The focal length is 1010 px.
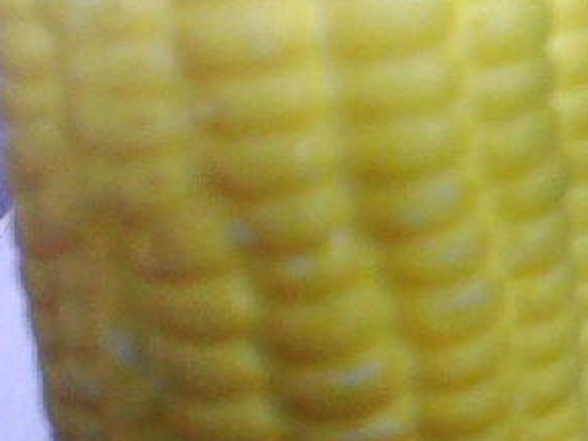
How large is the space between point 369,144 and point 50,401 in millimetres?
35

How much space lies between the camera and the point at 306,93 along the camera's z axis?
6.6 cm

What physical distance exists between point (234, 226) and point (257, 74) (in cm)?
1.0

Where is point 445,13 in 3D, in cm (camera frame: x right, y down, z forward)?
(1.0, -1.4, 6.6)

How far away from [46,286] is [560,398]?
0.131 ft

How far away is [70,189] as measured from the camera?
0.072 metres

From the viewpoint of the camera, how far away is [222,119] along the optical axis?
0.066 meters

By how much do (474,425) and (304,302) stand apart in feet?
0.054

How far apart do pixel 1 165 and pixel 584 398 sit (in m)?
0.378

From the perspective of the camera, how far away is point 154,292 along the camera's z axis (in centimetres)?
7.1

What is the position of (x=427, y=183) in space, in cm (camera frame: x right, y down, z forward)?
(0.9, -0.3, 6.8)

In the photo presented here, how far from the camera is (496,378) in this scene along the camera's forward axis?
0.074m

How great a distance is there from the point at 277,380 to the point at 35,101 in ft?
0.084

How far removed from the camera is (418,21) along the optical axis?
0.066m

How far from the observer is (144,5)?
0.216ft

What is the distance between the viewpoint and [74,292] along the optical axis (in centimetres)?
7.5

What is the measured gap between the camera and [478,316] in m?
0.072

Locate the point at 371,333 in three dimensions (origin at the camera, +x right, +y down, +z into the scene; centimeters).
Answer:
(0.5, 0.8, 7.1)
